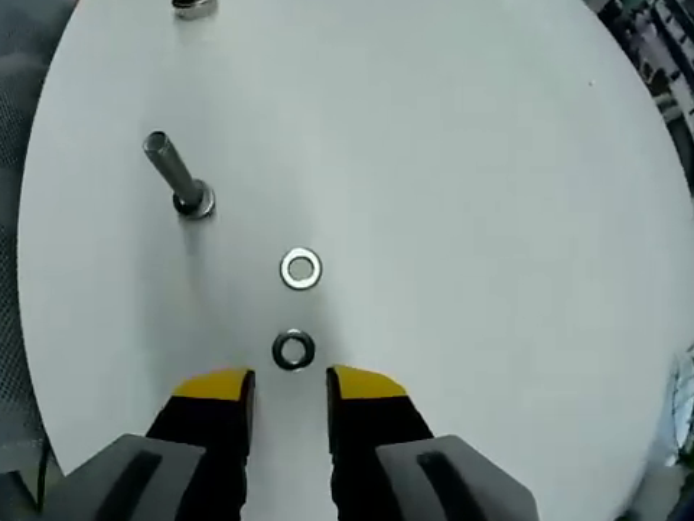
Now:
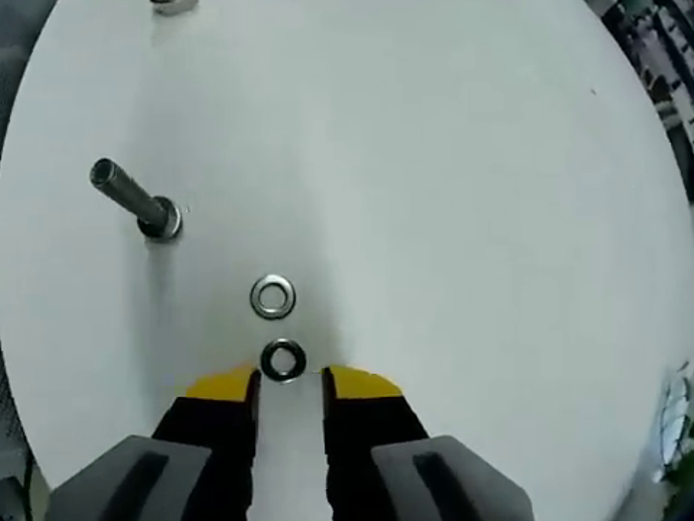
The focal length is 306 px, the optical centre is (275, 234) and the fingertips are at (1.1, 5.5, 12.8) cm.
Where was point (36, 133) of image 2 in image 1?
[63, 128]
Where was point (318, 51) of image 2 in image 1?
[329, 52]
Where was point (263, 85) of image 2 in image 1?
[282, 83]
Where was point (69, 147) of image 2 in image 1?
[96, 141]
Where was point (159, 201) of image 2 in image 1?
[195, 182]
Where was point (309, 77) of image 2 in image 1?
[322, 75]
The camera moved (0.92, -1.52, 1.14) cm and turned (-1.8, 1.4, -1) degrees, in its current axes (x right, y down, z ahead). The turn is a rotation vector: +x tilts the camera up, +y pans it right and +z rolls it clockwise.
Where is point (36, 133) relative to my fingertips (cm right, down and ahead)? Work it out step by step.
In image 1: (63, 128)
Lens distortion: large, but it has little effect on this depth
Corrected for the turn = (63, 128) rotated by (1.8, -1.4, 1) degrees = (51, 111)
Parallax in y = 111 - 133 = -22 px
Pixels from centre = 111 - 234 = -123 px
Depth = (focal length × move down - pixels from centre × move ahead) / parallax = (306 × (-1.52) - (-123) × 1.14) / (-22) = (-465.12 - (-140.22)) / (-22) = -324.9 / (-22) = 14.8 cm
Right of the camera ≈ -15.8 cm
Down from the camera ≈ -6.7 cm
Offset = (right, down, depth) - fingertips = (-15.8, -6.7, 14.8) - (1.1, 5.5, 12.8) = (-16.9, -12.2, 2.0) cm
Would closing now pinch that exact spot? no
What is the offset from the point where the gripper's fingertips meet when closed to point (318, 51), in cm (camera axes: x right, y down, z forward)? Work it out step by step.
In image 1: (329, 52)
Lens distortion: too large to triangulate
Depth ≈ 16.5 cm
Right of the camera ≈ 2.7 cm
Down from the camera ≈ -11.5 cm
Offset = (right, down, depth) - fingertips = (2.7, -11.5, 16.5) - (1.1, 5.5, 12.8) = (1.6, -17.0, 3.7) cm
Would closing now pinch that exact spot? no
